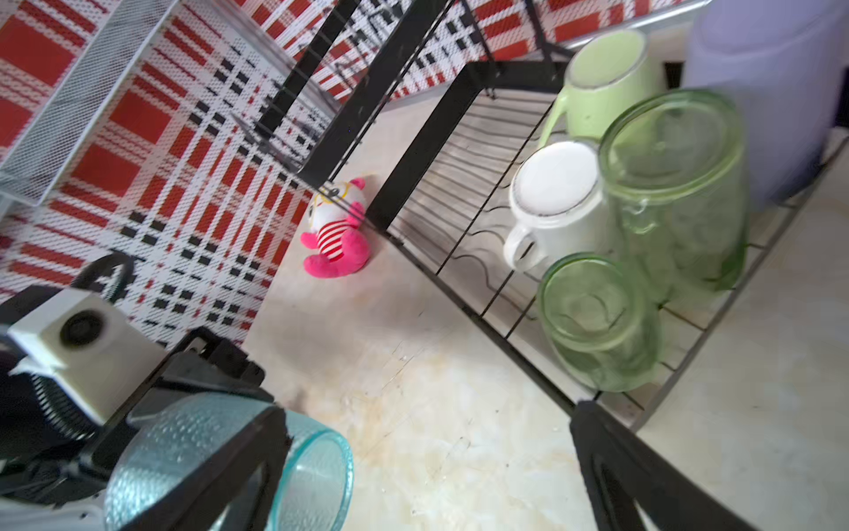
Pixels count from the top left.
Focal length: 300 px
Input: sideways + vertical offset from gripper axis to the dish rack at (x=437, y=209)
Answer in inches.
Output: Right 0.5 in, down 2.1 in.
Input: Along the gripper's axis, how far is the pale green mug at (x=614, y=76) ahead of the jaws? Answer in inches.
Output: 8.1 in.
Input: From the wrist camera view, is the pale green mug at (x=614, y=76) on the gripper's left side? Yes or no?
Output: No.
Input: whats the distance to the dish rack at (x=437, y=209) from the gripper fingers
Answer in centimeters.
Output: 39.3 cm.
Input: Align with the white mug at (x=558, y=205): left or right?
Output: Right.
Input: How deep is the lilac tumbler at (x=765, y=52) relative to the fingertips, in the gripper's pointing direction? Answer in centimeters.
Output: 12.2 cm.
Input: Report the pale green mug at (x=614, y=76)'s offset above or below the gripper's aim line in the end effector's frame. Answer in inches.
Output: Up 4.1 in.
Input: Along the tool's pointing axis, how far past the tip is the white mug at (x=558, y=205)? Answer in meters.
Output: 0.176 m.
